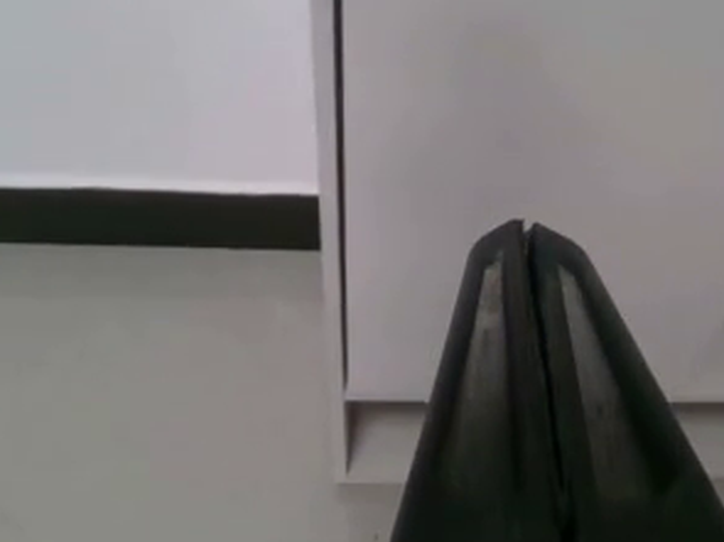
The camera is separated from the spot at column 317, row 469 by 73.0 cm.
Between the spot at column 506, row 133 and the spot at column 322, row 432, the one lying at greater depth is the spot at column 322, row 432.
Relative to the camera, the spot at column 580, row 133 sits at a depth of 41.3 cm.
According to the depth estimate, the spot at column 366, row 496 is 71.6 cm from the camera.
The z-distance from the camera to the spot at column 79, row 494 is 71.6 cm.
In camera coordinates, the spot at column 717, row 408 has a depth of 73.9 cm.
